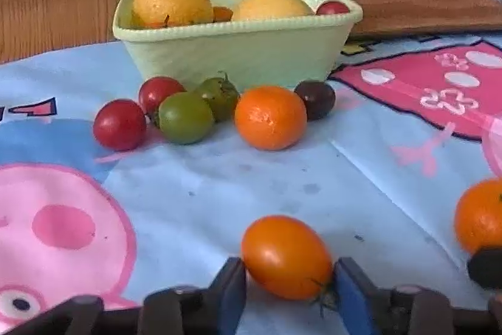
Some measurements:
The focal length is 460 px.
Looking at this image, is the dark purple tomato at (315, 98) placed to the right or the left of the pale green bowl at (236, 49)?
[a] left
[b] right
b
Pick farther or closer: relative to the camera, which way must the orange oval tomato at (287, 256) move to reach the dark purple tomato at (315, 98)?
[a] closer
[b] farther
b
So to get the orange oval tomato at (287, 256) to the pale green bowl at (236, 49), are we moving it closer to the camera or farther from the camera?
[a] farther
[b] closer
a
Is the orange oval tomato at (287, 256) narrow enough to go between the gripper's fingers at their full opening of 5 cm?
[a] No
[b] Yes
b
To bring the orange oval tomato at (287, 256) over to the pale green bowl at (236, 49), does the robot need to move it down or up in the image?
[a] down
[b] up
b
is the orange oval tomato at (287, 256) down or up from the dark purple tomato at (315, 98) in the frame
[a] up
[b] down
b
